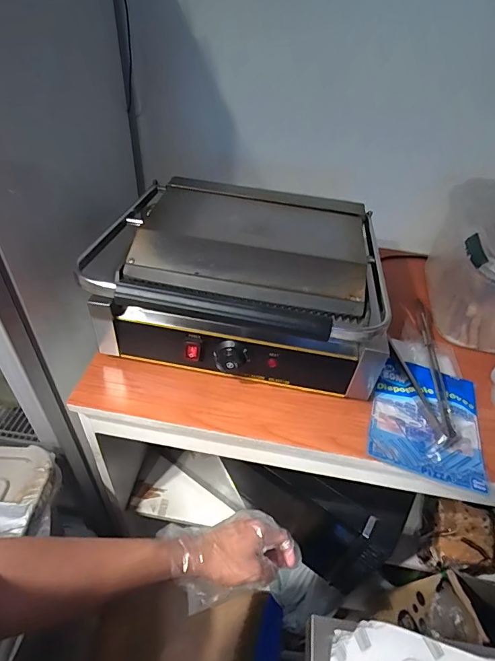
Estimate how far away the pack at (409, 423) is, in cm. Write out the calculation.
Edges: (367, 437), (486, 472)
True size ≈ 18.9 cm
Apparent size = √((486 − 367)² + (472 − 437)²) = 124 px
Focal length ≈ 390 px
Distance = focal length × true size / apparent size = 390 × 18.9 / 124 = 59.4 cm
